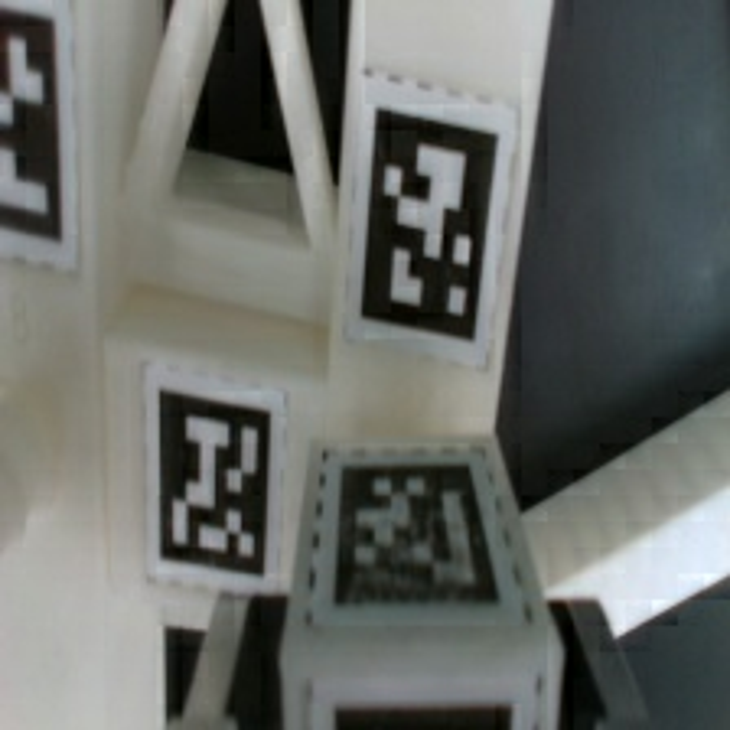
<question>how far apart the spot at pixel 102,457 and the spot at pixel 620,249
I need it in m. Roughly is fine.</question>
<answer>approx. 0.17 m</answer>
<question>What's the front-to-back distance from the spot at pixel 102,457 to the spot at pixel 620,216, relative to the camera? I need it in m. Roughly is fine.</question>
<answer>approx. 0.09 m</answer>
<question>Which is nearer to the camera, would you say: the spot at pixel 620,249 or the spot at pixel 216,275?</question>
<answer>the spot at pixel 216,275</answer>
